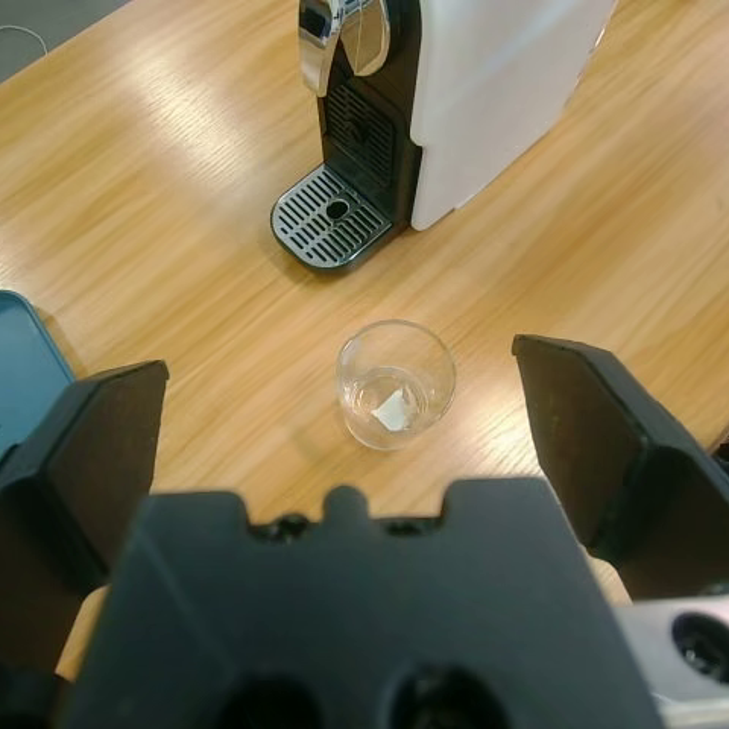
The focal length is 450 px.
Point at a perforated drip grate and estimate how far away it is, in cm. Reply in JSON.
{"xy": [322, 219], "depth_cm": 36.1}
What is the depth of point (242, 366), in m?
0.358
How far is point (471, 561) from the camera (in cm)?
4.9
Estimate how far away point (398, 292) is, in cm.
37.1
